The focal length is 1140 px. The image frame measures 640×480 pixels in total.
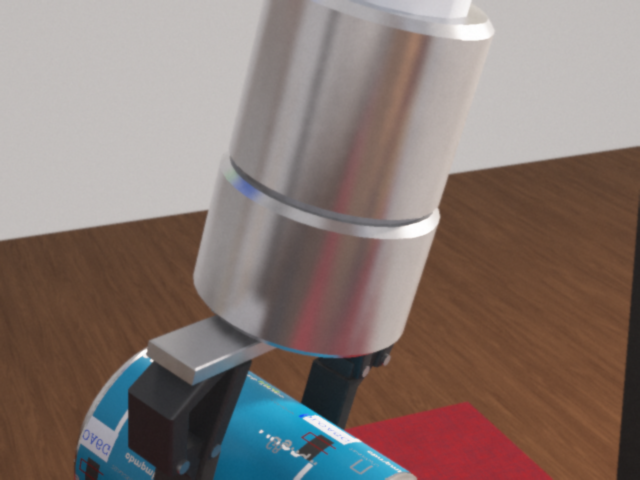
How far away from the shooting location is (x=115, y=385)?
409mm

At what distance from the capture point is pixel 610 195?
14.258 feet

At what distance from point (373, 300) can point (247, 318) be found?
3.9cm

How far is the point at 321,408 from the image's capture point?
1.435 ft

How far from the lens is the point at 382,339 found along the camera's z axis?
36.3 centimetres

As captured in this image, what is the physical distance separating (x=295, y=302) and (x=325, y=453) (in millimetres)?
67

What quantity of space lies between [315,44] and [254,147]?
0.128 feet

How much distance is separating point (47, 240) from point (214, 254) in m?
3.779

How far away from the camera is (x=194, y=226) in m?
4.125

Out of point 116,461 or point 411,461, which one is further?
point 411,461

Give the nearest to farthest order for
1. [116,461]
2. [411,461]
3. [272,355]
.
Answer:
[116,461] → [411,461] → [272,355]

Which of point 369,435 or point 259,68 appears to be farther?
point 369,435

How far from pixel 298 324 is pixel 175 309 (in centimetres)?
312.8

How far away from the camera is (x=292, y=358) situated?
3.117 meters

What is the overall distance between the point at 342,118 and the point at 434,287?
3.255 meters

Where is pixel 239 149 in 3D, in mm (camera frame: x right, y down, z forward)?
(-24, -28, 348)

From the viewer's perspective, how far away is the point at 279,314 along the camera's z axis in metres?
0.348

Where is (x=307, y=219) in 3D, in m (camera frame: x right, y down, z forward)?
(-0.004, -0.006, 0.336)

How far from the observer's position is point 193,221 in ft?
13.698

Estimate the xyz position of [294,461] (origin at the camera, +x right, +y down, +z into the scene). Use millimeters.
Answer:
(-9, 74, 381)

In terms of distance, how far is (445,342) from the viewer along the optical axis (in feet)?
10.462

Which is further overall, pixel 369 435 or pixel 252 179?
pixel 369 435

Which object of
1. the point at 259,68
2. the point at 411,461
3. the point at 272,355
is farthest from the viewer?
the point at 272,355
